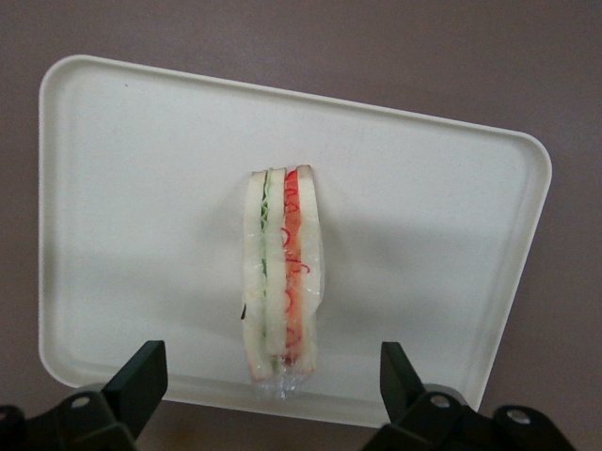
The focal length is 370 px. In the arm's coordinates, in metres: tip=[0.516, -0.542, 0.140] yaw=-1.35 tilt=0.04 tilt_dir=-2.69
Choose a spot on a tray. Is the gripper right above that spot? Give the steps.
Tray: at (431, 201)
Where the gripper would land: (283, 289)
Error right in the picture ≈ 0.115 m
Error up in the picture ≈ 0.048 m
Picture right, in the arm's axes = (cos(yaw), sin(yaw)) = (cos(-1.35), sin(-1.35)) = (0.219, -0.976)
Picture up, in the arm's axes = (-sin(yaw), cos(yaw)) = (0.976, 0.219)
Move = error right · picture right + error up · picture up = 0.115 · (0.219, -0.976) + 0.048 · (0.976, 0.219) = (0.072, -0.102) m
Goal = tip + move = (0.516, -0.542) + (0.072, -0.102) = (0.588, -0.644) m
Length of the move = √(0.072² + (-0.102)²) = 0.125 m
Lined up (within 0.02 m)? 0.125 ≥ 0.02, so no
